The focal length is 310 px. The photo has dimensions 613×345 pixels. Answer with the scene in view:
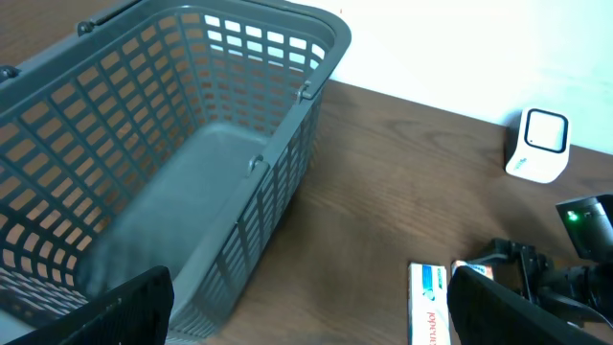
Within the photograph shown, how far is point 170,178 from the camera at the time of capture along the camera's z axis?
535mm

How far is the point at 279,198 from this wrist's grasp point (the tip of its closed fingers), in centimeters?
31.9

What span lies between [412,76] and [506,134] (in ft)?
0.783

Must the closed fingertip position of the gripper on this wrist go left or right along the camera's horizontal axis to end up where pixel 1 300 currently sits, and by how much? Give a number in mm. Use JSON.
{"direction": "left", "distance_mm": 204}

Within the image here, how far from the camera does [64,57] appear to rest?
343mm

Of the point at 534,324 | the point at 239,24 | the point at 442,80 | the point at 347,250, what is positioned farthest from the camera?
the point at 442,80

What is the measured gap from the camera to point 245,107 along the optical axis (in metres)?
0.563

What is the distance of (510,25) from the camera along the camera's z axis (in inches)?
21.55

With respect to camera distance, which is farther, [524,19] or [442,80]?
[442,80]

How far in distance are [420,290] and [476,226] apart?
0.175m

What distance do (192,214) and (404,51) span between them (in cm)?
52.7

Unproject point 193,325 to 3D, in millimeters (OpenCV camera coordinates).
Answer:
(-108, 143, 291)

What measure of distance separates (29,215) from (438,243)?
565mm

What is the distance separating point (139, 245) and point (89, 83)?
23.4cm

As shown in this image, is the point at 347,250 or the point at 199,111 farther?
the point at 199,111

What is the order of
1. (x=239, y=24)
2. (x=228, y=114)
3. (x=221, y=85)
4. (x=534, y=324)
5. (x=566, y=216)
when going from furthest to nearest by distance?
(x=228, y=114), (x=221, y=85), (x=239, y=24), (x=566, y=216), (x=534, y=324)

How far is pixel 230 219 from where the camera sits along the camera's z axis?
21.7 centimetres

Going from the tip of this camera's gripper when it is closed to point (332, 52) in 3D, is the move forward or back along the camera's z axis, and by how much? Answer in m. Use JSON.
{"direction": "forward", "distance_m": 0.250}

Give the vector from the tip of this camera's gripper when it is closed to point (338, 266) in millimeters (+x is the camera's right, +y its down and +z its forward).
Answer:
(47, 112, 387)

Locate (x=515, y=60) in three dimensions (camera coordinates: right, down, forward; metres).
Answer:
(0.392, -0.213, 0.585)

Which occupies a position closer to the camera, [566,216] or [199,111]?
[566,216]

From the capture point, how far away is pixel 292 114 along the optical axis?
29.1 centimetres

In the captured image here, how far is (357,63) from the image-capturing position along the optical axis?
712 mm

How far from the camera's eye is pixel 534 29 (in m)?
0.538

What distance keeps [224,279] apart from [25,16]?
1007 millimetres

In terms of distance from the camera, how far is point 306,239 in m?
0.509

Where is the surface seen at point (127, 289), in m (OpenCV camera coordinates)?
(-0.045, 0.029, 0.076)
